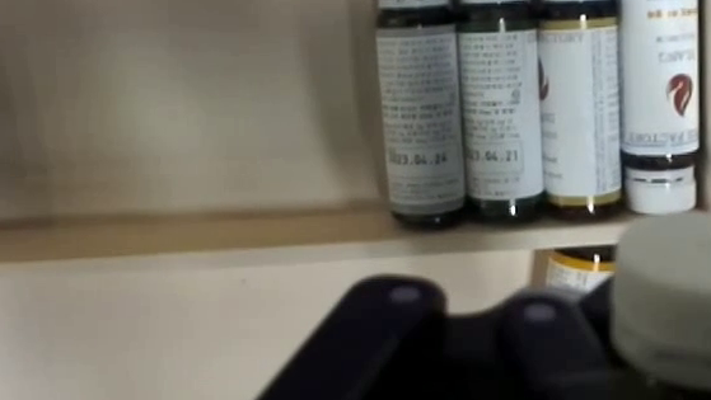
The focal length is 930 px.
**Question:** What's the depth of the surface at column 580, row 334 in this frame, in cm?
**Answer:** It's 11.8 centimeters away.

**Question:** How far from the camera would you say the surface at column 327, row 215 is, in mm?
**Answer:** The depth is 306 millimeters.

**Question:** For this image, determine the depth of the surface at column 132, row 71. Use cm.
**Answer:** The surface at column 132, row 71 sits about 30.4 centimeters away.

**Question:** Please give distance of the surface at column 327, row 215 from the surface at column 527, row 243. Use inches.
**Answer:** Somewhere around 2.6 inches.

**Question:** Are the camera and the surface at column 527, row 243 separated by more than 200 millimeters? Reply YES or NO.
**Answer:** YES

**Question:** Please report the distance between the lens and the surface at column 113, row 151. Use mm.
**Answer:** Looks like 311 millimeters.

